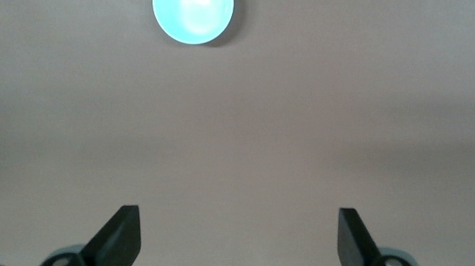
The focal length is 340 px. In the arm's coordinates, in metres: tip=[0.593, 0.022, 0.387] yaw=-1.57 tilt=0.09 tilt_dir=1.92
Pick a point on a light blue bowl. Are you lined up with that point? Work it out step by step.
Light blue bowl: pixel (193, 2)
Going straight down, the gripper lands at: (276, 94)
Offset right in the picture ≈ -0.127 m
Offset up in the picture ≈ 0.148 m
Picture right, in the arm's axes = (cos(yaw), sin(yaw)) = (cos(-1.57), sin(-1.57)) = (0.001, -1.000)
Picture up, in the arm's axes = (-sin(yaw), cos(yaw)) = (1.000, 0.001)
Move = offset right * picture right + offset up * picture up = -0.127 * (0.001, -1.000) + 0.148 * (1.000, 0.001) = (0.148, 0.127) m
Target = tip + move = (0.593, 0.022) + (0.148, 0.127) = (0.741, 0.149) m
Length of the move = sqrt(0.148^2 + 0.127^2) = 0.195 m
Lined up (within 0.02 m)? 0.195 >= 0.02, so no
